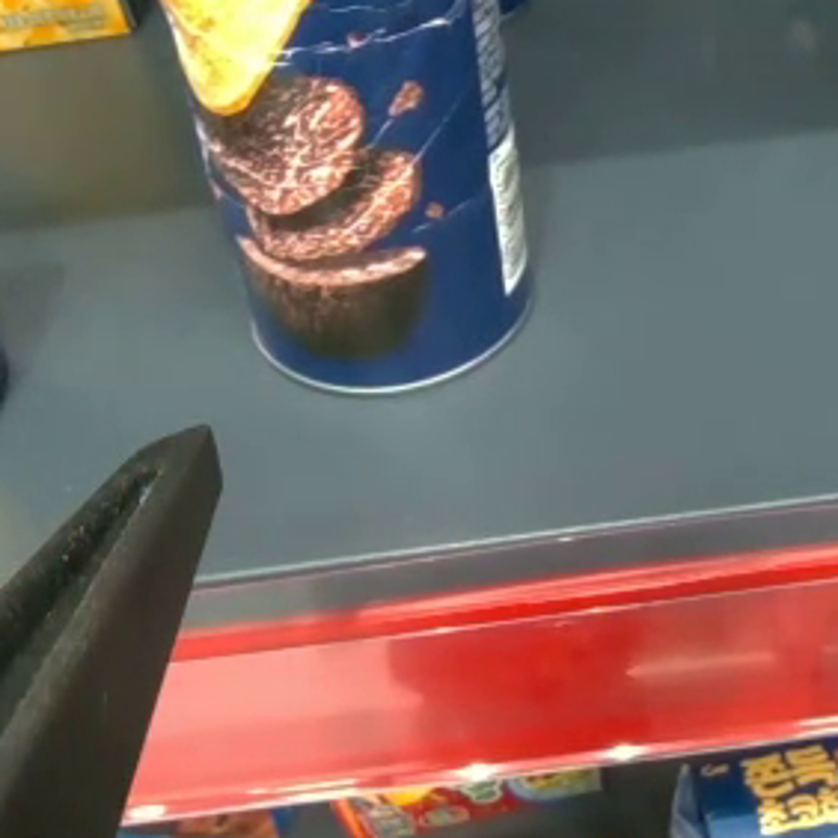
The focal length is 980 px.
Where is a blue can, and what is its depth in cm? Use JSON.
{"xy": [346, 69], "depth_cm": 16.2}
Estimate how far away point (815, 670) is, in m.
0.191
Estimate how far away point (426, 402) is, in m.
0.212
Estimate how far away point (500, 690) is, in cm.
18.9
